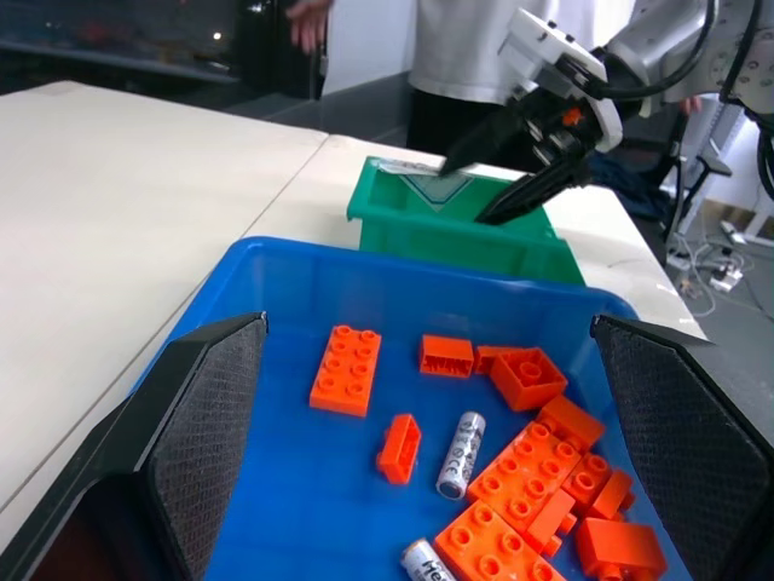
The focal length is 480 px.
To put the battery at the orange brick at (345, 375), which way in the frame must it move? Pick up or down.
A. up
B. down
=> A.
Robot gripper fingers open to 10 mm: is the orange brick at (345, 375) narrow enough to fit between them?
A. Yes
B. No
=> B.
